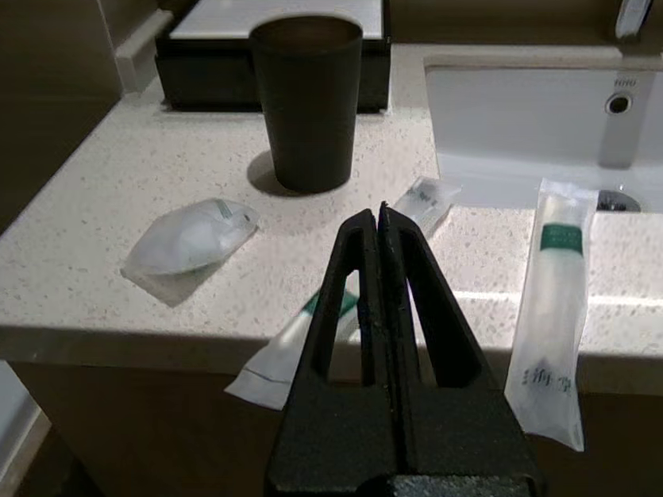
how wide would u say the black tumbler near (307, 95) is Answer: About 65 mm, judging by the image.
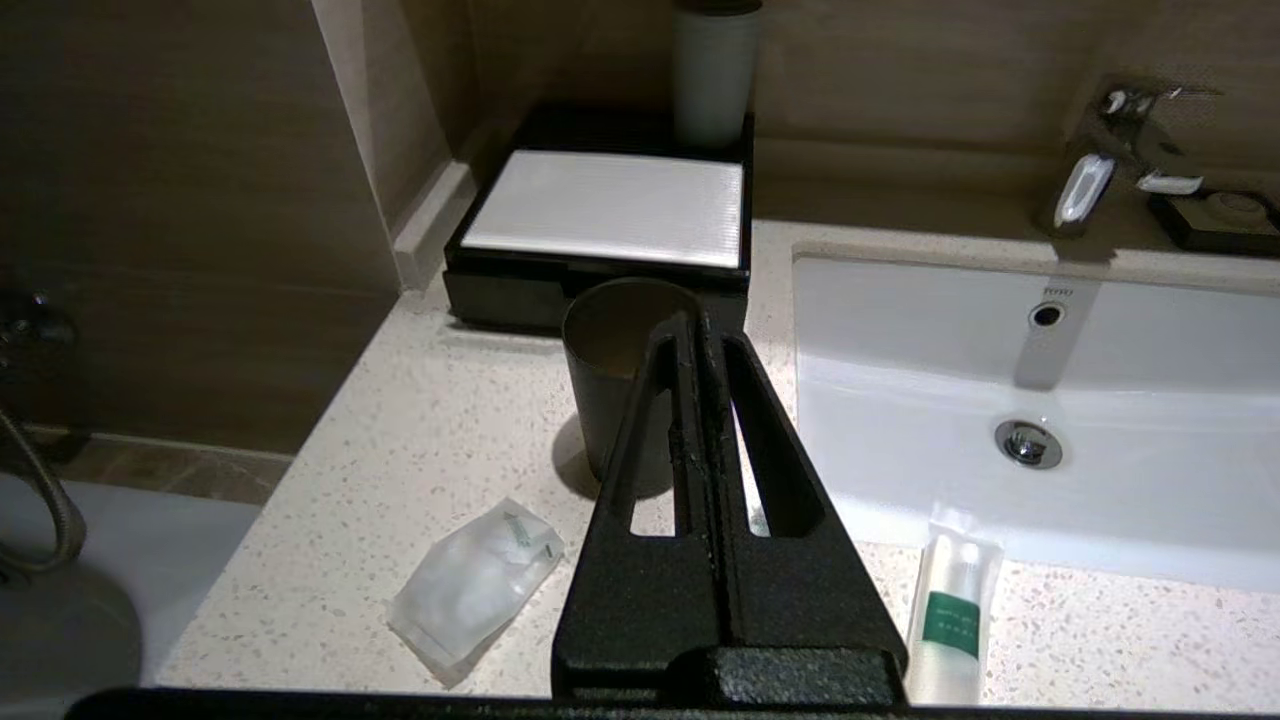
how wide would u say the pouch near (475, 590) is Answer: About 57 mm, judging by the image.
